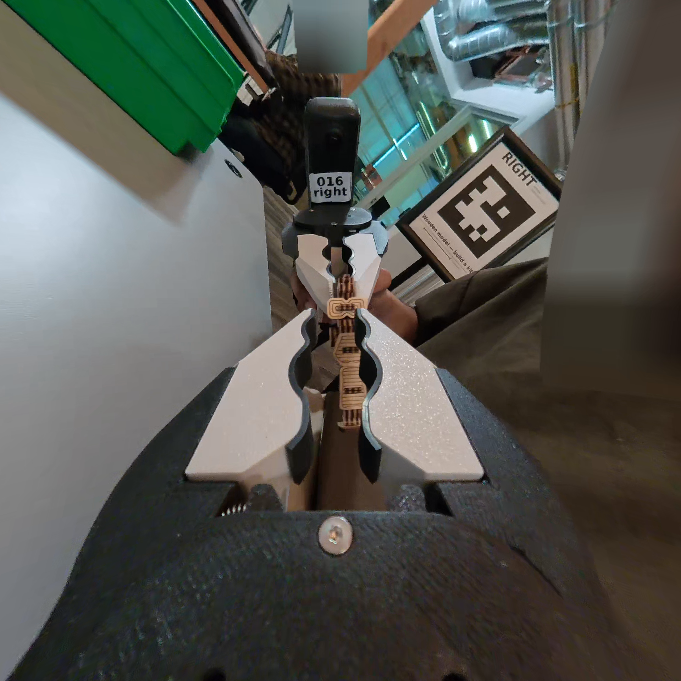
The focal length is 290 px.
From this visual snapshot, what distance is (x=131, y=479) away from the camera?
0.204 ft

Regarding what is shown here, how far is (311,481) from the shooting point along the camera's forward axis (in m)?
0.216

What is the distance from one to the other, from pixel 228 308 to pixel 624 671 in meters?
0.253

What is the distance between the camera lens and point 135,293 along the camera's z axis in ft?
0.569

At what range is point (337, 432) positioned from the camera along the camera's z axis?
26.7 centimetres

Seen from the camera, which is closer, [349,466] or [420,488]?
[420,488]

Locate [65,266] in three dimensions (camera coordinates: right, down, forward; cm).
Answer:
(-14.2, -3.8, 14.7)

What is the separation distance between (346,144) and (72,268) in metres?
0.212

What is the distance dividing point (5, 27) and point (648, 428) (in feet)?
1.788

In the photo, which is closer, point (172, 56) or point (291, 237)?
point (291, 237)

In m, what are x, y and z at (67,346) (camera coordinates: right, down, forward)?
(-0.122, 0.003, 0.128)

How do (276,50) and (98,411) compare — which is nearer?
(98,411)

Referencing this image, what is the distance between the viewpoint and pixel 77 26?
244 millimetres

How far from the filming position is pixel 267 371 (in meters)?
0.093

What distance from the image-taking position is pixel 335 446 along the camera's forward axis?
10.02 inches

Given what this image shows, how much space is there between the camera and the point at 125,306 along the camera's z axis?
0.534 ft

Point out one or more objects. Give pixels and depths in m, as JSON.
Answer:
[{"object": "white table", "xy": [110, 294], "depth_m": 0.160}, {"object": "framed marker sign", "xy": [490, 214], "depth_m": 0.665}]

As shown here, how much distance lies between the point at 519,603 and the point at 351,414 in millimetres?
122
